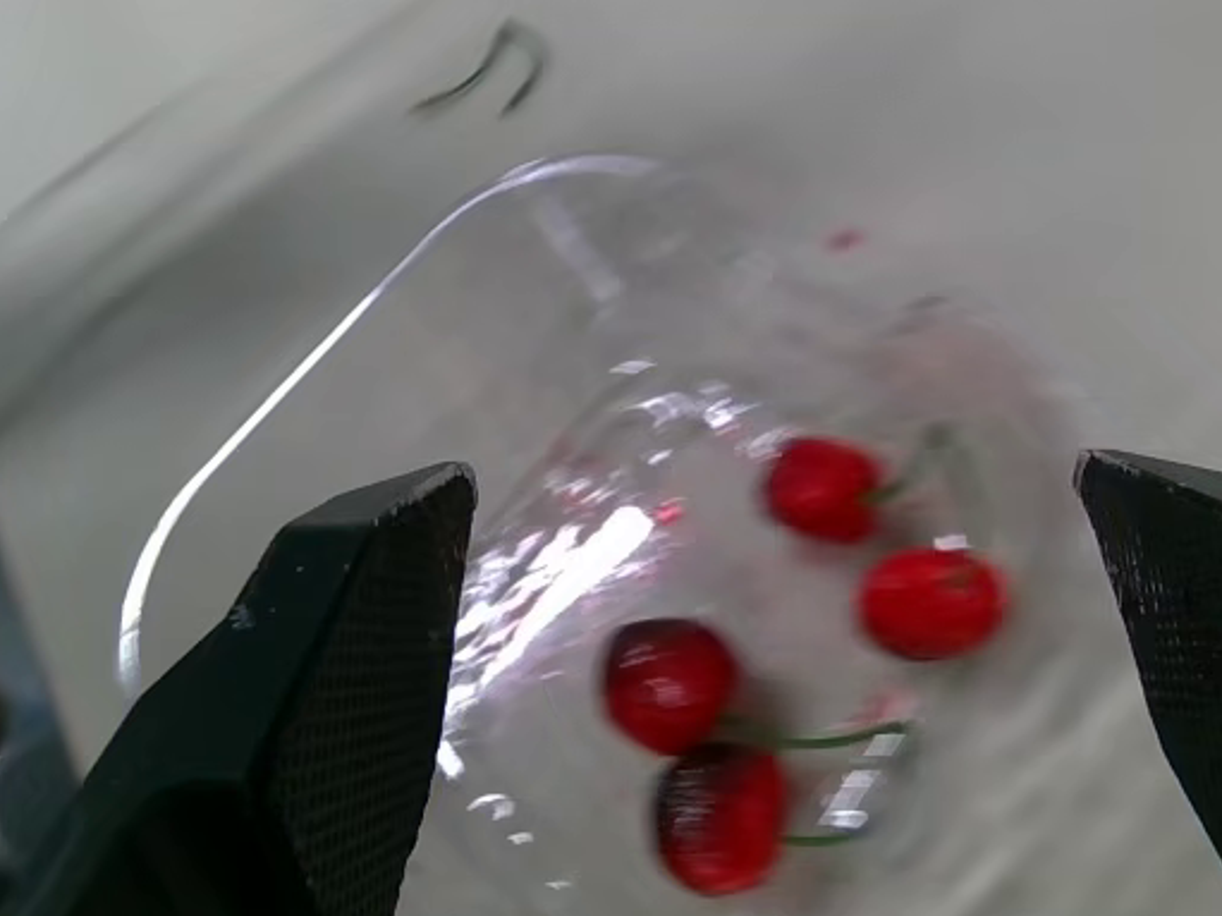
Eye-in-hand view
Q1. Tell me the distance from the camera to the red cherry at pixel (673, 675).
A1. About 20 centimeters.

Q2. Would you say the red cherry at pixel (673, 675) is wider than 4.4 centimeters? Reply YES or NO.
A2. NO.

